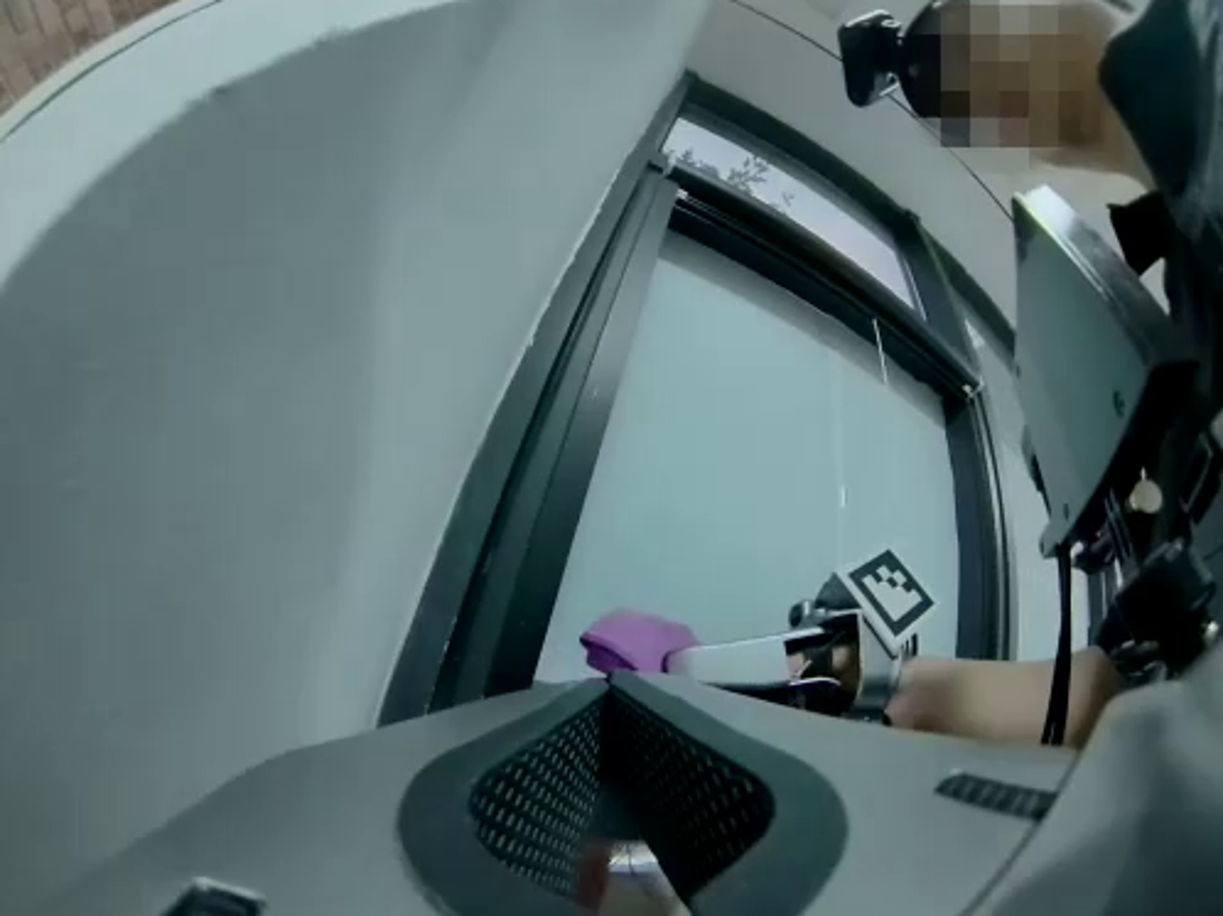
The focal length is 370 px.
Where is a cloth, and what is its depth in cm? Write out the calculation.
Position in the image: (637, 639)
Edge pixels: (580, 640), (696, 640)
Size in the image = 696 − 580 = 116 px
Actual size ≈ 8.4 cm
Distance = focal length × actual size / size in the image = 370 × 8.4 / 116 = 26.8 cm
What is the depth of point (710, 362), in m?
0.502
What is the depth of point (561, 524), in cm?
30.8
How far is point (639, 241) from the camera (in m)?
0.414
